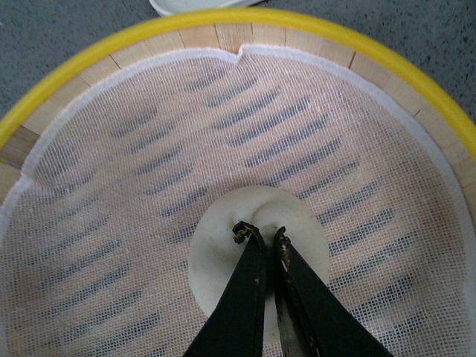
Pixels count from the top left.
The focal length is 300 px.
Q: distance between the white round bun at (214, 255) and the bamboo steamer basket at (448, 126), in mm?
about 96 millimeters
